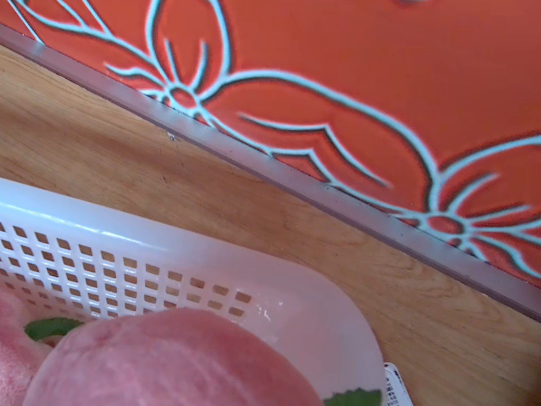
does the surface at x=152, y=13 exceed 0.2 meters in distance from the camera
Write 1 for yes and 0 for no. 1
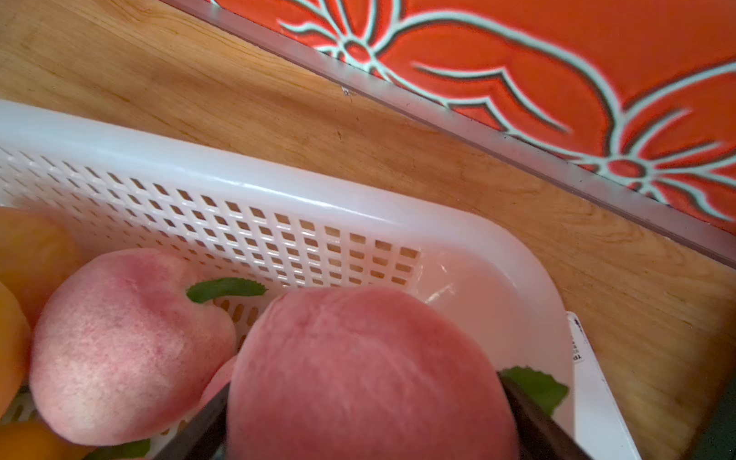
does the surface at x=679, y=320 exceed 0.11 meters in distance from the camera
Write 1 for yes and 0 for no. 1
